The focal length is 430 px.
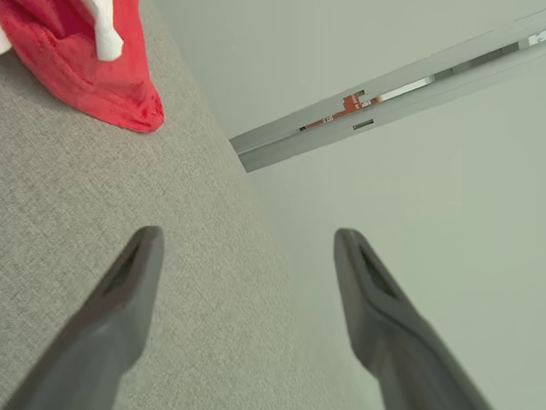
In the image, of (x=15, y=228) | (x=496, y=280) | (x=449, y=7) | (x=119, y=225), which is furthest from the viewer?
(x=496, y=280)

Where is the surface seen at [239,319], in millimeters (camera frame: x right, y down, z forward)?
(-25, 86, 317)

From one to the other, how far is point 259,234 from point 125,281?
13.18 inches

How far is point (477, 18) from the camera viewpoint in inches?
25.74

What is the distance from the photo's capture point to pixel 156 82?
32.4 centimetres

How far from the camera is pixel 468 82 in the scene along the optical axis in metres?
0.702

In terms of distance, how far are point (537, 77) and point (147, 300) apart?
2.539 ft

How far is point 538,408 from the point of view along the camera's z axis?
3.586ft

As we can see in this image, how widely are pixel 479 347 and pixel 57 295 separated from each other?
1039 mm

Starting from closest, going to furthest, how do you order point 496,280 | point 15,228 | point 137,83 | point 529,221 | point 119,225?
point 15,228, point 119,225, point 137,83, point 529,221, point 496,280

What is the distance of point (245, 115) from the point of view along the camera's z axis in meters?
0.758

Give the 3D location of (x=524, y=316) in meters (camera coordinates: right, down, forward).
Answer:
(0.534, 0.236, 0.939)

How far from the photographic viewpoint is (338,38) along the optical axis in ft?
2.235

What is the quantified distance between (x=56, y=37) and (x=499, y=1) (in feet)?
2.161

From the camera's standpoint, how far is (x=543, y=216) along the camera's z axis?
81.2 centimetres

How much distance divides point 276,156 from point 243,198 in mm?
399

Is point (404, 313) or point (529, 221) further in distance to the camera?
point (529, 221)

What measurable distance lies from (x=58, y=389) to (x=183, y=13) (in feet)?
2.329

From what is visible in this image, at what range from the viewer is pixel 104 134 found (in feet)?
0.791

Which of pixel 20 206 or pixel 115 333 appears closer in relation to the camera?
pixel 115 333

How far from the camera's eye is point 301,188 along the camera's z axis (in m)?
0.825

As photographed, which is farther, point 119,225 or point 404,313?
point 119,225

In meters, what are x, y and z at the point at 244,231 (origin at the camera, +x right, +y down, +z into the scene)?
(-0.026, 0.023, 0.384)
